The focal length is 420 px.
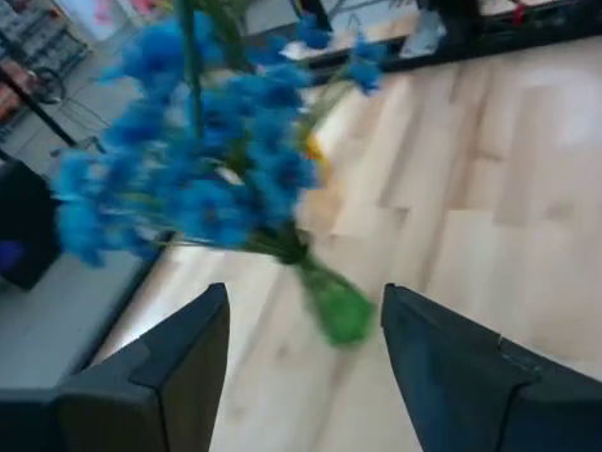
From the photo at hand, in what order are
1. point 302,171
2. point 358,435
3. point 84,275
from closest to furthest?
point 302,171 → point 358,435 → point 84,275

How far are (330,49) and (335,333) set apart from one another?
23.41 inches

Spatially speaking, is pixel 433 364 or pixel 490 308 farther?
pixel 490 308

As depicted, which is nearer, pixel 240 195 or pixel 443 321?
pixel 443 321

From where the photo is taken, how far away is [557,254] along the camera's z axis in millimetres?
385

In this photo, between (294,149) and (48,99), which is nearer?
(294,149)

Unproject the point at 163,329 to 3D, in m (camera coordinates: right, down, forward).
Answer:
(-0.026, 0.019, 0.076)

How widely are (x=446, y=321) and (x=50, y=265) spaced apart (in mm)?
2920

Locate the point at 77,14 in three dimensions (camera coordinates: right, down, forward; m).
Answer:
(-2.800, -2.649, 4.992)

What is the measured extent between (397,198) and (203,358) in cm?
45.6

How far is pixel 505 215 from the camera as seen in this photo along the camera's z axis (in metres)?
0.433

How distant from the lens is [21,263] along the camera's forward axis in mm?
2375

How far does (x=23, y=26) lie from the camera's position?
4692 millimetres

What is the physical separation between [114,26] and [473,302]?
6.026 meters

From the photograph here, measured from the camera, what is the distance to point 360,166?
0.573m

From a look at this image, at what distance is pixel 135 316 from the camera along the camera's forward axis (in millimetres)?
569

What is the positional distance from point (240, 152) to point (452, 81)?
1.591 ft

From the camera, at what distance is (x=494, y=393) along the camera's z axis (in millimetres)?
63

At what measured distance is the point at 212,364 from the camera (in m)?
0.083

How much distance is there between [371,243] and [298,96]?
277 mm

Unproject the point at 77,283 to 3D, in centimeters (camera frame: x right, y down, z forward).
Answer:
(-126.5, 32.3, 225.2)

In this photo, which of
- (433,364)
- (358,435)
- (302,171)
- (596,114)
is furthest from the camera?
(596,114)

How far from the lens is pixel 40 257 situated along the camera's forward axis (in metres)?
2.454
